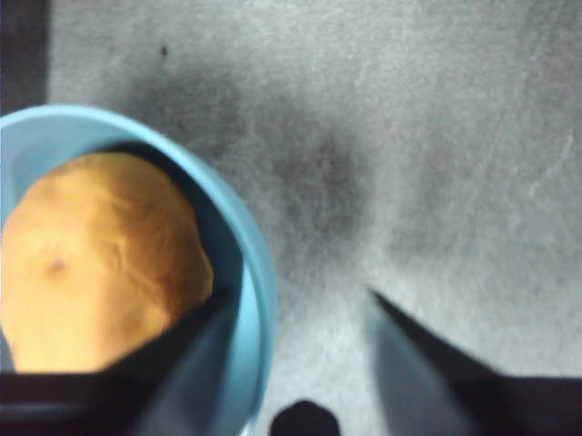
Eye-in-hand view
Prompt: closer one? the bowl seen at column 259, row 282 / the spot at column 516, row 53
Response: The bowl seen at column 259, row 282.

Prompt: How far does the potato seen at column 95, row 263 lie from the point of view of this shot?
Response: 115 mm.

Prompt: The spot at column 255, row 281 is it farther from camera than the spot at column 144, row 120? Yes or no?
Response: No.

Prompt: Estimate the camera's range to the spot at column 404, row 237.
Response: 153 mm.

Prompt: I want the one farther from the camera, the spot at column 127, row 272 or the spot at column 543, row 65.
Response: The spot at column 543, row 65.

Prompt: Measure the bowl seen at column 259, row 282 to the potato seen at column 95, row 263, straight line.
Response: 48 mm.

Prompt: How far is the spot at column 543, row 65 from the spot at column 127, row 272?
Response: 148 mm.

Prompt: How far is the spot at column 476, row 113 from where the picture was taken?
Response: 144 mm.

